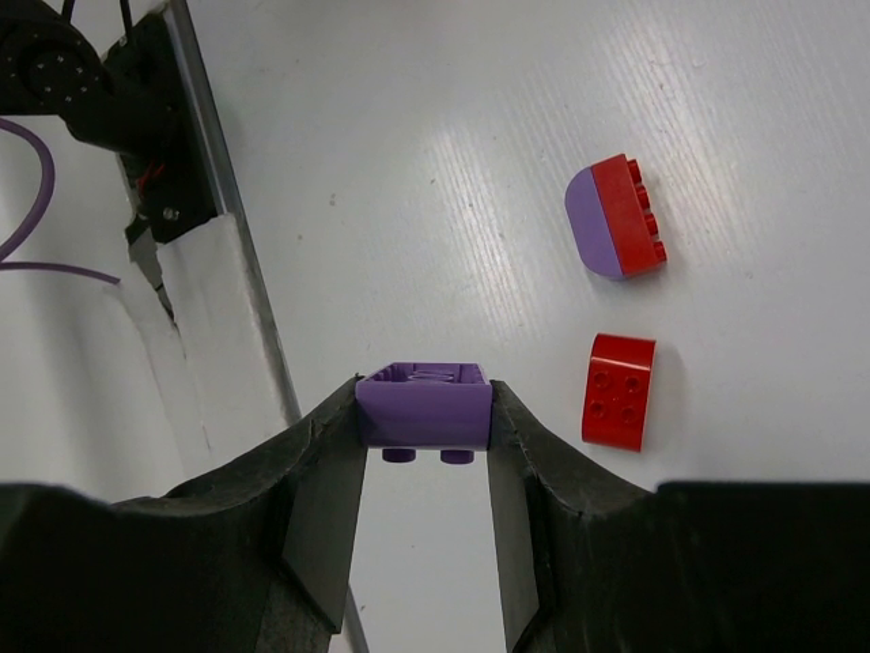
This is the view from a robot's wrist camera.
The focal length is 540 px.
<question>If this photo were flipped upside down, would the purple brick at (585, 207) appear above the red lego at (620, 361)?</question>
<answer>no</answer>
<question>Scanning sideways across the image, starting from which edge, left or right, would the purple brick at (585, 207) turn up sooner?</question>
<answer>right</answer>
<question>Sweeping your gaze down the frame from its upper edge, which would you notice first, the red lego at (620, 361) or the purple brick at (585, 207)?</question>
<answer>the purple brick</answer>
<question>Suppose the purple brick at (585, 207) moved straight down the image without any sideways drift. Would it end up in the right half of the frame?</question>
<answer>yes</answer>
